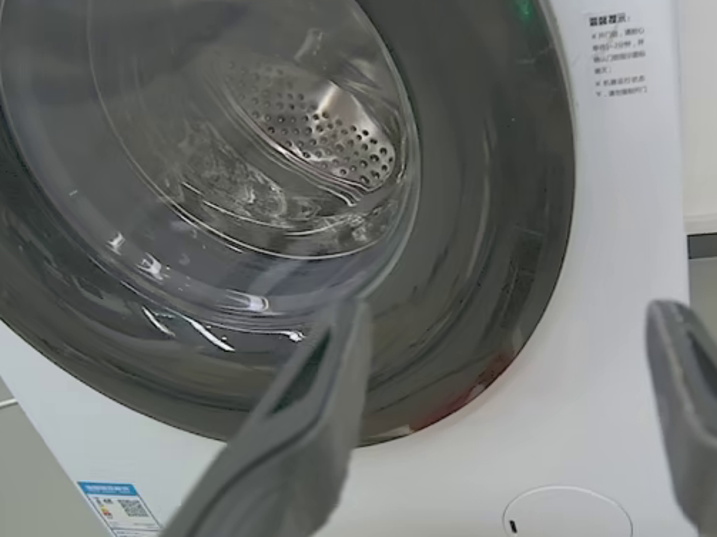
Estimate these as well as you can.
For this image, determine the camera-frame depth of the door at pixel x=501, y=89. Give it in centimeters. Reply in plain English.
The distance between the lens and the door at pixel x=501, y=89 is 36.7 centimeters.

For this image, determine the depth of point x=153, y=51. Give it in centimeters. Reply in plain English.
The distance between the lens and point x=153, y=51 is 52.6 centimeters.

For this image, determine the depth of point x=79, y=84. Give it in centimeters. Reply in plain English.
The distance between the lens and point x=79, y=84 is 54.9 centimeters.

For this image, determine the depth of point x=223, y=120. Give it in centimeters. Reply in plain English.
The distance between the lens and point x=223, y=120 is 54.9 centimeters.

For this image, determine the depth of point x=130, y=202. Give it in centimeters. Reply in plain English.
The distance between the lens and point x=130, y=202 is 60.8 centimeters.

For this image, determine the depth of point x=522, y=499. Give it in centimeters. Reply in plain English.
The distance between the lens and point x=522, y=499 is 59.3 centimeters.

